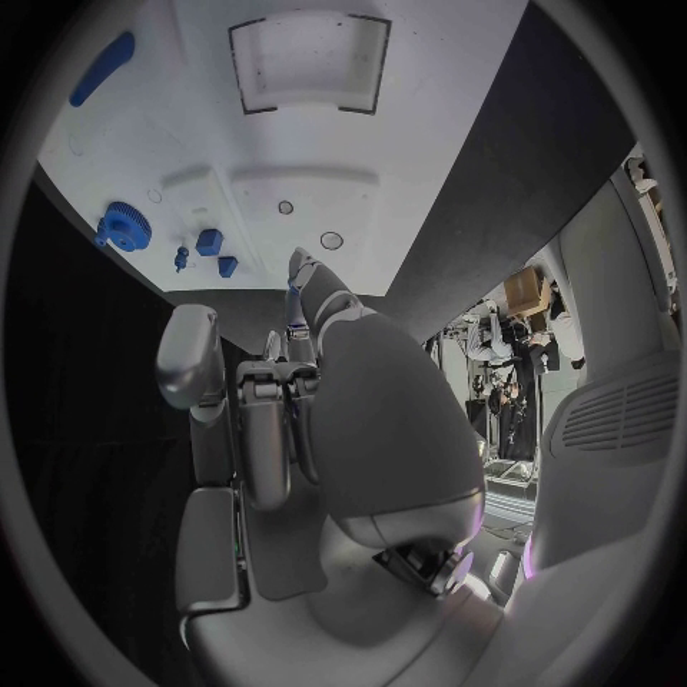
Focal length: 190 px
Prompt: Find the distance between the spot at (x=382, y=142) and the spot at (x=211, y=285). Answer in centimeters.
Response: Approximately 26.7 centimeters

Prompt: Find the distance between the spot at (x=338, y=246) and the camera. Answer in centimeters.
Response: Approximately 18.1 centimeters

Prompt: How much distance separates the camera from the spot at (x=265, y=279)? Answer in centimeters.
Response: Approximately 23.6 centimeters

